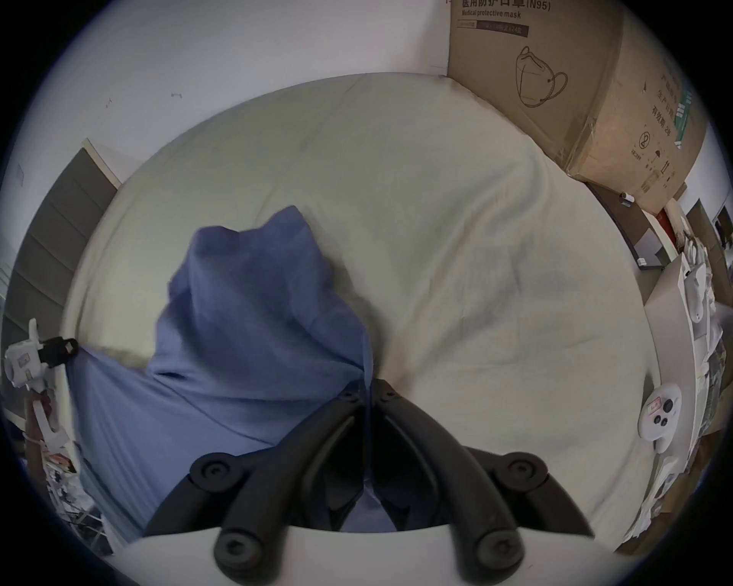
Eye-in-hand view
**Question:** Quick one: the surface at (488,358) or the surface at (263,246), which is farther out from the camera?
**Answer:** The surface at (263,246) is farther.

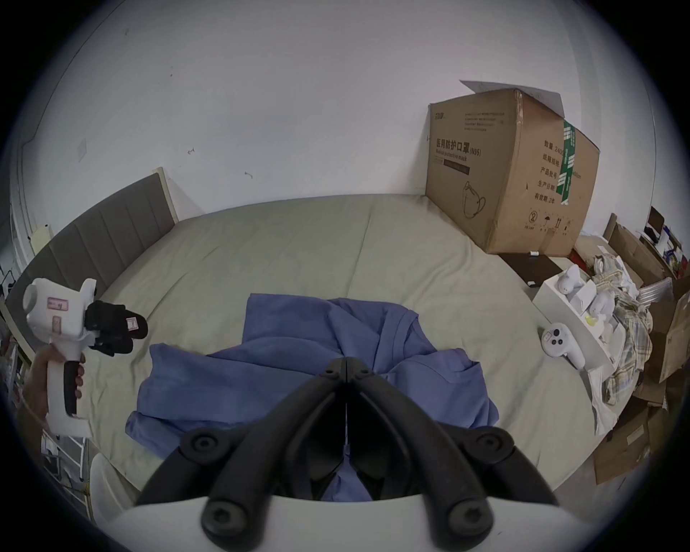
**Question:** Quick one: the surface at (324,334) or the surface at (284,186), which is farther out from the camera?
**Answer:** The surface at (284,186) is farther.

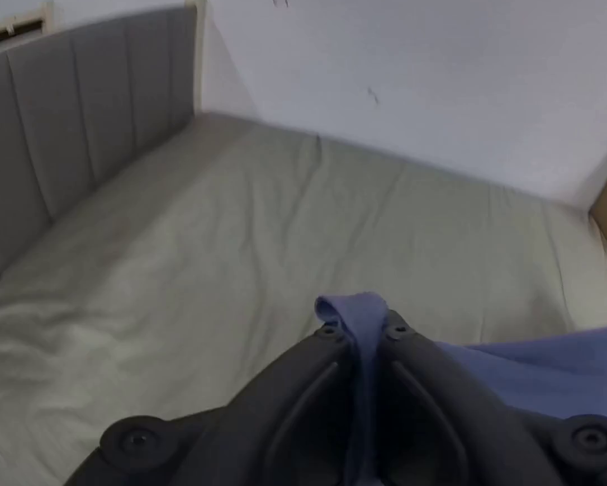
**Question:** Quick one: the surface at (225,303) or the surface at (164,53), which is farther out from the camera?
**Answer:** The surface at (164,53) is farther.

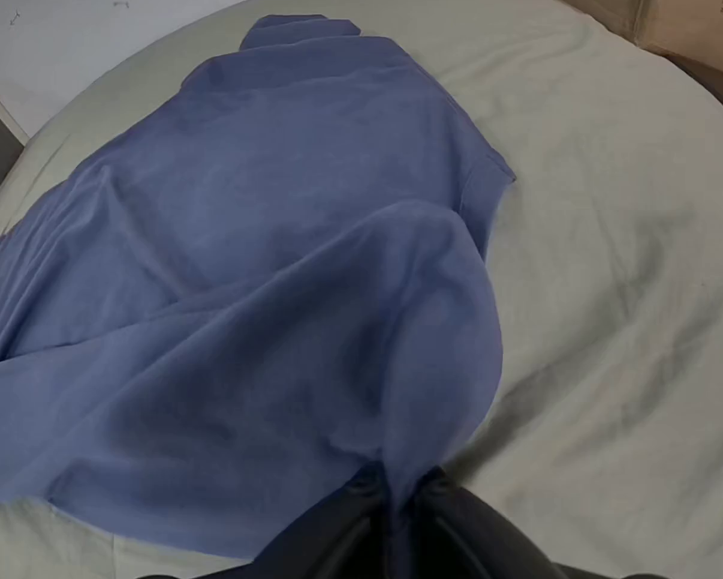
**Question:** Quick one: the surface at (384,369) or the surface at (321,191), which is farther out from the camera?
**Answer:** The surface at (321,191) is farther.

